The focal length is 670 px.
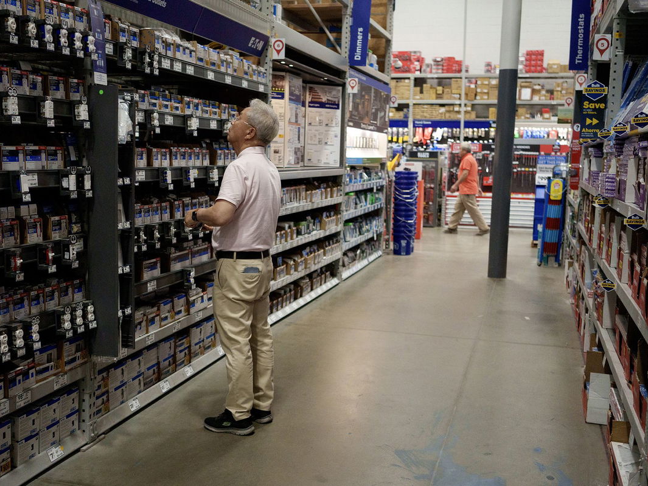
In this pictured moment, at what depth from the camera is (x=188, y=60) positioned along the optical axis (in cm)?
407

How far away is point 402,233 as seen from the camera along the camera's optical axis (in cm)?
1046

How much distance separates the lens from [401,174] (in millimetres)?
10691

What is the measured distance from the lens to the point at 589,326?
15.1 ft

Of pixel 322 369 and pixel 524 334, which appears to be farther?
pixel 524 334

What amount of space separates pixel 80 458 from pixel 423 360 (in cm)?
265

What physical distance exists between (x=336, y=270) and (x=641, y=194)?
5.44 metres

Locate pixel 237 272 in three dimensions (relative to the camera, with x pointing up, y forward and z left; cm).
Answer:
(-16, 353, 46)

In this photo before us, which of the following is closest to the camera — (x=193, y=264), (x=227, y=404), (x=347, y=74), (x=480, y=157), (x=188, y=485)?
(x=188, y=485)

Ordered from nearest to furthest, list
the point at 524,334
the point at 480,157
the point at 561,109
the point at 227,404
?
the point at 227,404 → the point at 524,334 → the point at 561,109 → the point at 480,157

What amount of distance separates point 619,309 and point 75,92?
3.12 m

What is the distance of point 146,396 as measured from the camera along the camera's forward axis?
159 inches

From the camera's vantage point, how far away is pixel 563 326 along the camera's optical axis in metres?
6.25

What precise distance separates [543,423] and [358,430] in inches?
43.7

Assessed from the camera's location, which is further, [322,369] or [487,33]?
[487,33]

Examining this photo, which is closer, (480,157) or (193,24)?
(193,24)

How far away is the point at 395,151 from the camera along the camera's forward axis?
13.9 meters

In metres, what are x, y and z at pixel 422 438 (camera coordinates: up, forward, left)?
(-1.08, 3.69, -0.55)

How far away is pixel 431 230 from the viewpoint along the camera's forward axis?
45.4 ft

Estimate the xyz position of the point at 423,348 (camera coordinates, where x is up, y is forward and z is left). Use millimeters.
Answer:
(-859, 5421, -814)

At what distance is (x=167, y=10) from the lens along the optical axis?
12.7ft

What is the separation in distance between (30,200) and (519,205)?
12984 mm

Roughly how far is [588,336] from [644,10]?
2.75 m
